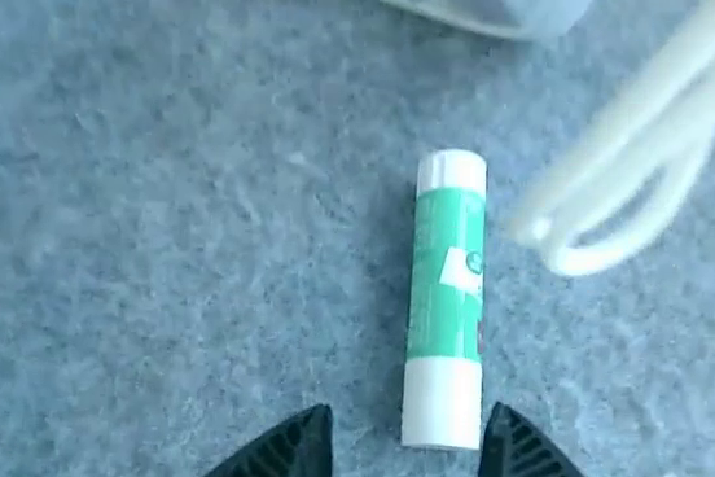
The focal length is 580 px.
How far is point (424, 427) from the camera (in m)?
0.144
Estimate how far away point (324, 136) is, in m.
0.185
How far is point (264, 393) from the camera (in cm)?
16.1
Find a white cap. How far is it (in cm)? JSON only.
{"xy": [450, 167], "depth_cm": 16.4}
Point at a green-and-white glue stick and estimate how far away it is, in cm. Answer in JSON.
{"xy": [443, 366], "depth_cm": 14.7}
